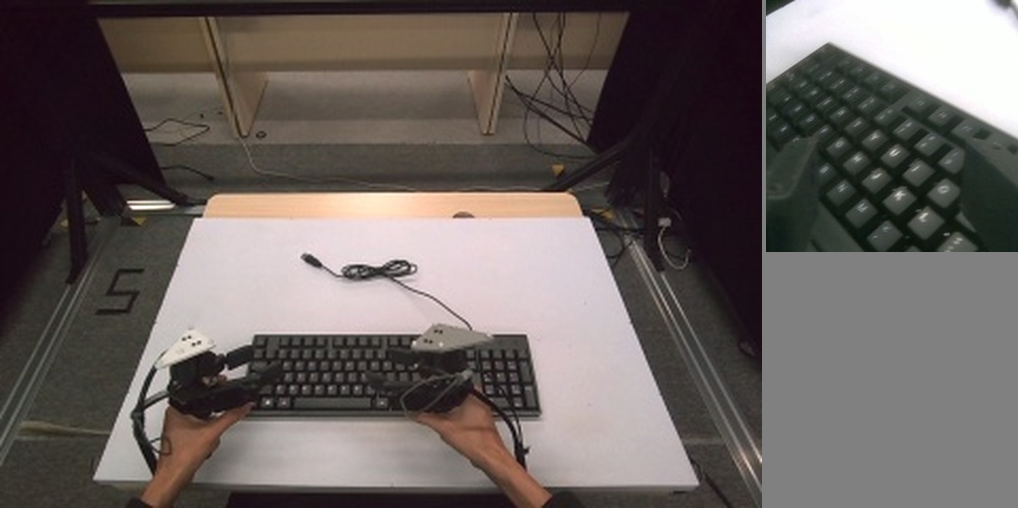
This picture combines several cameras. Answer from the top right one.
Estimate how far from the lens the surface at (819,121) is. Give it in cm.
Roughly 21.7 cm.
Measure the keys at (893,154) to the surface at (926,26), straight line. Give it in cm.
Close to 18.5 cm.
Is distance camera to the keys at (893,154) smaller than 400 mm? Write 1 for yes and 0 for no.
1
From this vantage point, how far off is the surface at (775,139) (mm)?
215 mm or so.
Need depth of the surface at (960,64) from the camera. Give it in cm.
27.0 cm, roughly.
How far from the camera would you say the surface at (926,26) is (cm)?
Depth: 32.3 cm.
